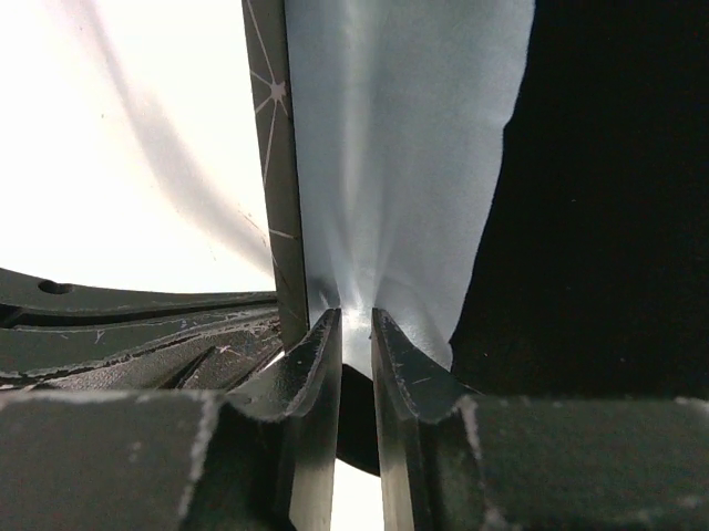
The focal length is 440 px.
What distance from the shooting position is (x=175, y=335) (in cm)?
13.7

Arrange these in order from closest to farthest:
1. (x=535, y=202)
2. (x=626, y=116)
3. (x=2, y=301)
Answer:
(x=626, y=116) < (x=535, y=202) < (x=2, y=301)

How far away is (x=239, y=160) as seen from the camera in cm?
15.8

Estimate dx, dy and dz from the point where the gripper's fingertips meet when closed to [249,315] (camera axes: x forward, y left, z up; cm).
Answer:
(0.5, 3.8, 0.0)

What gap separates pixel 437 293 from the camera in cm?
13.1

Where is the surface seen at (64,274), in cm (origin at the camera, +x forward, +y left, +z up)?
(35.2, 24.2, -0.5)

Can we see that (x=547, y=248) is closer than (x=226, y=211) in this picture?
Yes

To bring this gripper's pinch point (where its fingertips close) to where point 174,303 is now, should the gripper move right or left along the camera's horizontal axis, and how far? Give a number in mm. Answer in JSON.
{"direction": "left", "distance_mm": 62}

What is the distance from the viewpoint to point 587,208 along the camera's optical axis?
0.092m

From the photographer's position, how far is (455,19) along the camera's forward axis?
0.294 ft

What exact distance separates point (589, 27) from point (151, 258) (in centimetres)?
23.3

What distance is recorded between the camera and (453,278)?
0.125 m

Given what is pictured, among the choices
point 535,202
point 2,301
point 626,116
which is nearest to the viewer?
point 626,116

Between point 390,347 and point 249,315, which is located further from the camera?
point 249,315

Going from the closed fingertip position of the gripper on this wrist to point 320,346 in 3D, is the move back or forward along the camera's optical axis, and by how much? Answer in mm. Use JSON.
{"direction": "back", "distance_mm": 45}

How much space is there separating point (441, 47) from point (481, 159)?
2.7 centimetres

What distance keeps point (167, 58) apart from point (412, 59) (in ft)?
0.328

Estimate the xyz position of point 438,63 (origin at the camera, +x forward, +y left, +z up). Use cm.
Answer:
(9.8, -1.8, 4.7)

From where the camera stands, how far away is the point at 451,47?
0.308 ft

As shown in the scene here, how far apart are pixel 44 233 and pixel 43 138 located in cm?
11.6

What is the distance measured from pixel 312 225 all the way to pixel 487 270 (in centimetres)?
6.0

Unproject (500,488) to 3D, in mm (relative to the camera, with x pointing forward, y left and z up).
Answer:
(30, -10, -15)

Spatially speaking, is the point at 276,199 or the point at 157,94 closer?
the point at 276,199

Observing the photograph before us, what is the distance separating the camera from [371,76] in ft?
0.369

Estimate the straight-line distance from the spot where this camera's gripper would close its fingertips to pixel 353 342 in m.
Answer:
0.019

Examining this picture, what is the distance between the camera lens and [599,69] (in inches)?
3.05

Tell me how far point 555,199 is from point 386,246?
0.054 m
